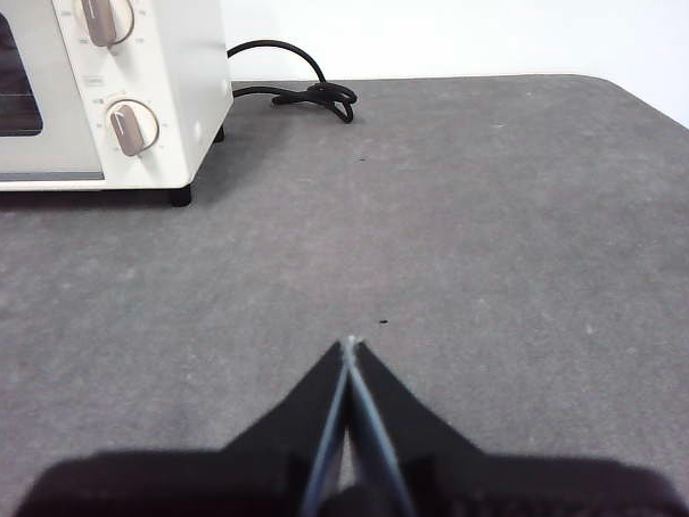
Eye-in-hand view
**Question:** The surface at (242,139) closer than 90 cm to the lens?
**Answer:** Yes.

**Question:** Depth ordering question: the surface at (379,175) in front of the surface at (576,449) relative to the camera?
**Answer:** No.

**Question:** Does the surface at (536,62) sit beyond the 170 cm mark from the camera?
**Answer:** No.

**Question:** Give me the difference in range between the surface at (474,325) and the surface at (620,429), the first being farther.
**Answer:** 6.3 cm.

**Question:** What's the camera's distance to the surface at (46,339)?
**Answer:** 30.6 cm.

**Question:** If I drew a straight line from the surface at (576,449) to the surface at (46,339), how long would it be?
**Answer:** 29.5 cm.

